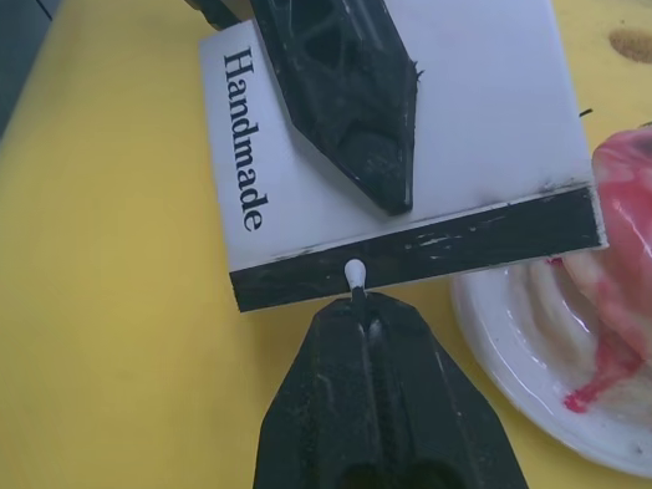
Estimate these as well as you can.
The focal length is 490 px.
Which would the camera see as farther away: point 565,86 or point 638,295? point 638,295
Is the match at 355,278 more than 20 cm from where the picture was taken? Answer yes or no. no
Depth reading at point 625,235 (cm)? 12.3
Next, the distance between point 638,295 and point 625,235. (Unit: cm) 1.6
